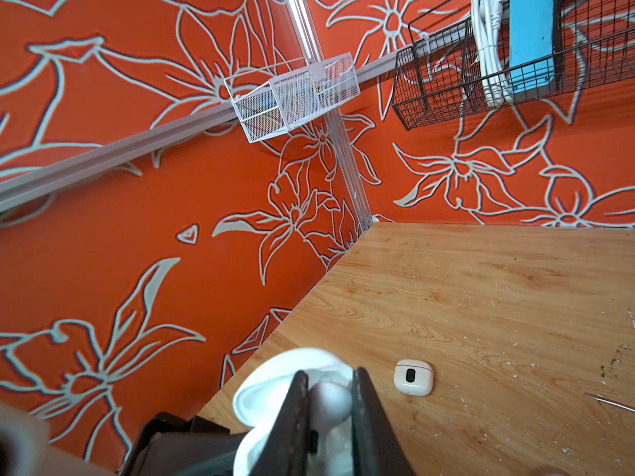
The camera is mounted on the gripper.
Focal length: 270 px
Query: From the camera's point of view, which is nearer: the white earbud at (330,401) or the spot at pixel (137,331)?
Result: the white earbud at (330,401)
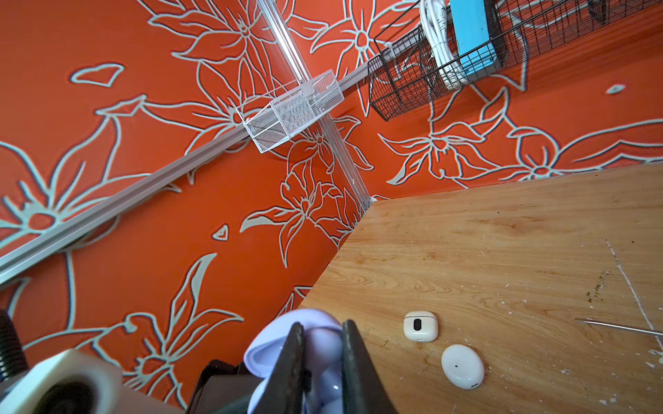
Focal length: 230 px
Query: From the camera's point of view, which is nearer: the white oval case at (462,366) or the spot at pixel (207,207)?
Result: the white oval case at (462,366)
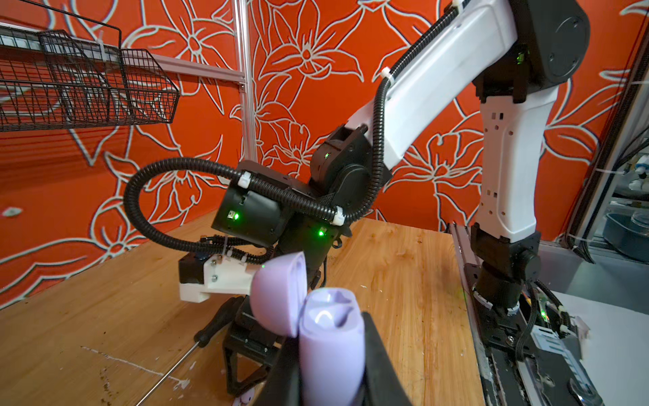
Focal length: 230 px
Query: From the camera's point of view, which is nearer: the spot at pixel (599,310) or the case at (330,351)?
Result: the case at (330,351)
